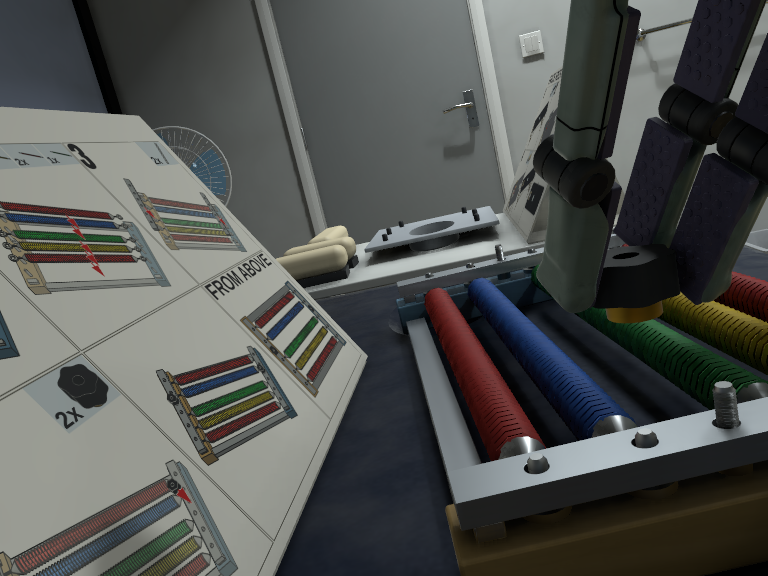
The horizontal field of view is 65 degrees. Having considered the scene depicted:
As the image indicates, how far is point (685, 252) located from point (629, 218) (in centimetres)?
2.7

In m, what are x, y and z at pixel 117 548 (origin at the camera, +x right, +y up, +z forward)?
(-0.102, -0.100, 0.231)

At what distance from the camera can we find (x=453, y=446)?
13.56 inches

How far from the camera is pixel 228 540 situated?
277 millimetres

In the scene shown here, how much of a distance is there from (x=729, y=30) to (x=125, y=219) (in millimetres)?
355

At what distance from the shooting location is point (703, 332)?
0.37m

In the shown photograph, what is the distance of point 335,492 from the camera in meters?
0.35

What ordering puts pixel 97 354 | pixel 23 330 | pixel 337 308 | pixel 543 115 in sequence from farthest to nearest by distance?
pixel 543 115 → pixel 337 308 → pixel 97 354 → pixel 23 330

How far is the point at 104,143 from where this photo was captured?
45.1 centimetres

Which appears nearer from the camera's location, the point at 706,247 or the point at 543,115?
the point at 706,247

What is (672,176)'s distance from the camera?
19.6 cm

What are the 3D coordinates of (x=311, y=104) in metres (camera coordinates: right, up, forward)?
(-0.310, 0.784, 2.571)

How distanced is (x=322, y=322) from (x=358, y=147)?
2152 mm

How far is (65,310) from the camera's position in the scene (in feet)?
0.98

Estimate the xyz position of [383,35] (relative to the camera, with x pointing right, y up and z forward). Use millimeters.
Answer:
(-2, 1039, 2475)

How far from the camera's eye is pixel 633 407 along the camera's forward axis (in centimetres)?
36.8

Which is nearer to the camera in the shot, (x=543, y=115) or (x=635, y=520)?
(x=635, y=520)

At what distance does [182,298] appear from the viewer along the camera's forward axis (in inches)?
15.25

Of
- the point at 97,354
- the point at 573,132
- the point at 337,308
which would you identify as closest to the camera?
the point at 573,132

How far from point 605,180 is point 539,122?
1.10 meters

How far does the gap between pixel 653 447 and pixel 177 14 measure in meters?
2.78

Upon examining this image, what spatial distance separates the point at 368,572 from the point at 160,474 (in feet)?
0.34

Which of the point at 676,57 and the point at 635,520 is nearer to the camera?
the point at 635,520
